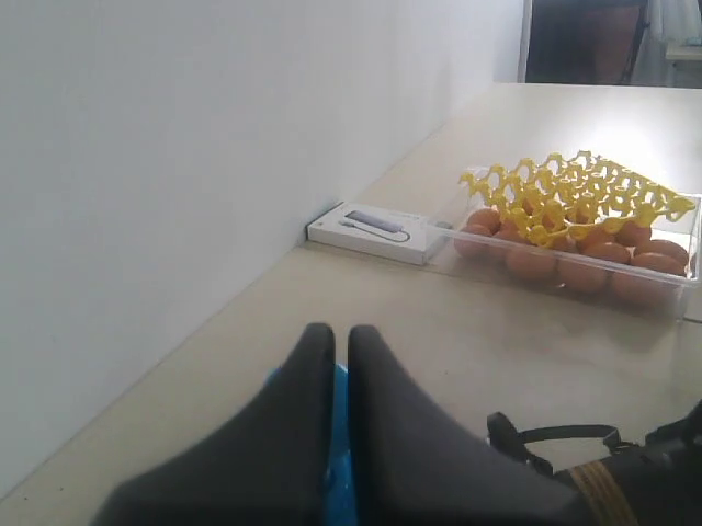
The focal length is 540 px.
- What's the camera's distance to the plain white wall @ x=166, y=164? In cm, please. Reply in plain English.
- Maybe 47 cm.
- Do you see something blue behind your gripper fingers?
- Yes, there is a blue object.
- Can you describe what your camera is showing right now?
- My dark gripper fingers are over a pale tabletop beside a white wall, with a blue object between them, a small white box, a clear container of brown eggs with a yellow wavy piece on top, and a black object with cables at the lower right.
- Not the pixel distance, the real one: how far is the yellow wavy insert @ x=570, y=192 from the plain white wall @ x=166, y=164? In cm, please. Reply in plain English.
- They're about 45 cm apart.
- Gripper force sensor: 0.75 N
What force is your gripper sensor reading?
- It reads 0.75 N.
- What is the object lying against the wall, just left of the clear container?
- It is a flat white box with a picture of a grey device and a cable on it.
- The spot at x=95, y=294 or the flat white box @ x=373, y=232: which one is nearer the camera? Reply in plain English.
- Should be the spot at x=95, y=294.
